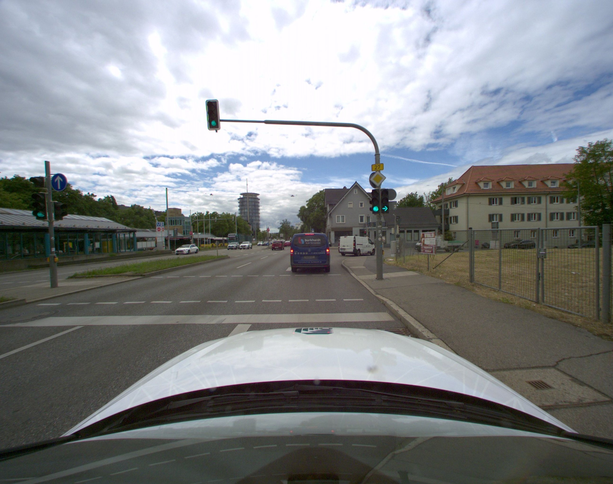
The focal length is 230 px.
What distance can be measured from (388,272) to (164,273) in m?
10.5

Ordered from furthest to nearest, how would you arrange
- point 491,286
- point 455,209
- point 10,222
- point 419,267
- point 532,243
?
point 455,209
point 10,222
point 419,267
point 491,286
point 532,243

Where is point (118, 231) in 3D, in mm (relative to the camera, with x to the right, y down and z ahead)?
(-24153, -1079, 28748)

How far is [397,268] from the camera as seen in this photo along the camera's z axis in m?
10.4

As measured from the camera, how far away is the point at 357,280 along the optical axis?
28.2 feet

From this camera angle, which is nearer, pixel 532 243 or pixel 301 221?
pixel 532 243

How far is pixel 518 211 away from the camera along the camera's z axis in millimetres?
39469

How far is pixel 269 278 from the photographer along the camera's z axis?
944cm

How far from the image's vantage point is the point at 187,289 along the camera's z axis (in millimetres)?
7320

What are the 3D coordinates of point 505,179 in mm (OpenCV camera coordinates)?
(33670, -10406, 39691)

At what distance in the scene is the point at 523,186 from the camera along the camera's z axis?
132 ft

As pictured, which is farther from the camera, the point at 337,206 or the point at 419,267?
the point at 337,206

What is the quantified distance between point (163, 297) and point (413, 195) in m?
51.9

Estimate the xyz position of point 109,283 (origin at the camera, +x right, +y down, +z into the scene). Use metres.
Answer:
(-7.27, 1.55, 8.28)

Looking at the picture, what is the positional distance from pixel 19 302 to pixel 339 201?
40327 millimetres

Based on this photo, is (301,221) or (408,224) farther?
(301,221)

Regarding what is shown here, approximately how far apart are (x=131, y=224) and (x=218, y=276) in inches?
3235

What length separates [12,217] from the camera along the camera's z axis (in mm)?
17657

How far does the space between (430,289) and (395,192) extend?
365cm

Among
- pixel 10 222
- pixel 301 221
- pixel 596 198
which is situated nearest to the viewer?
pixel 10 222

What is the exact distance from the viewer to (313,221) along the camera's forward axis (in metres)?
58.2

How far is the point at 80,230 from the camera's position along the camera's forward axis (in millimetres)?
22015

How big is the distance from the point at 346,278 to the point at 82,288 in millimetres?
9091
